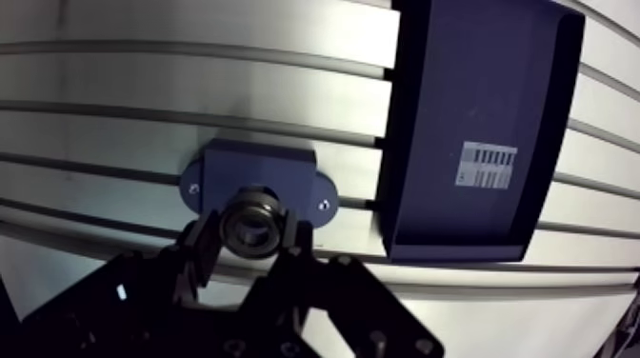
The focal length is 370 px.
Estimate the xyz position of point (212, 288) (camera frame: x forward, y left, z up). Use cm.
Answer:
(29.7, 8.9, -8.6)

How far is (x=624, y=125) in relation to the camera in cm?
25.5

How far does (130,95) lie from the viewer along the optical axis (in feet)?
0.772

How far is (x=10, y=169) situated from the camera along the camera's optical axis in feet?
0.828

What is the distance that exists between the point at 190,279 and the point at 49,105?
9.11 inches

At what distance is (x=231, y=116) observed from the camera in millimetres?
253

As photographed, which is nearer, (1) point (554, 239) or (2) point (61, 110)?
(2) point (61, 110)

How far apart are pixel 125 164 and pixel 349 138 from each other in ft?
0.571

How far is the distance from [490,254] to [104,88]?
13.01 inches

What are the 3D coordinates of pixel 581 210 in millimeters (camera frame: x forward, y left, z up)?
(292, -263, -22)

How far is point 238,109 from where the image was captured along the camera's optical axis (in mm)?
244

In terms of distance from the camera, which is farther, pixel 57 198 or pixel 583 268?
pixel 583 268

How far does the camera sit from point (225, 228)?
173mm

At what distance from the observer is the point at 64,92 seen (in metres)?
0.229

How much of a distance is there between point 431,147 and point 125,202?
245 mm

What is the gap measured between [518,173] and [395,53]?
14.0 centimetres

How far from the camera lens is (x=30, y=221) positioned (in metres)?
0.276

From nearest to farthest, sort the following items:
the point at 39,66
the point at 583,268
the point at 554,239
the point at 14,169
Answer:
the point at 39,66 → the point at 14,169 → the point at 554,239 → the point at 583,268

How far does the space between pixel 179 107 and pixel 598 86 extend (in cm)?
34.6

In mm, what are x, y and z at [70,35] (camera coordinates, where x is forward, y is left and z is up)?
(211, 184, 115)

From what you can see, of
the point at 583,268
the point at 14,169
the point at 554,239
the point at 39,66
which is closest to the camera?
the point at 39,66

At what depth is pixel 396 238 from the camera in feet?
0.907

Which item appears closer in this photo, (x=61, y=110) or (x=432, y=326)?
(x=61, y=110)
